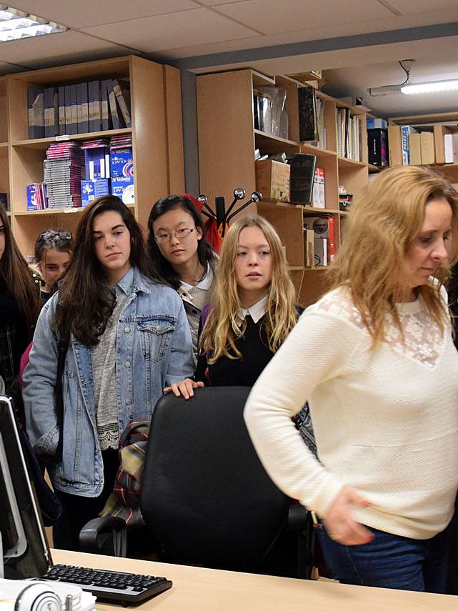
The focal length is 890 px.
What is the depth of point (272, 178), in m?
5.391
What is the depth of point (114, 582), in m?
1.835
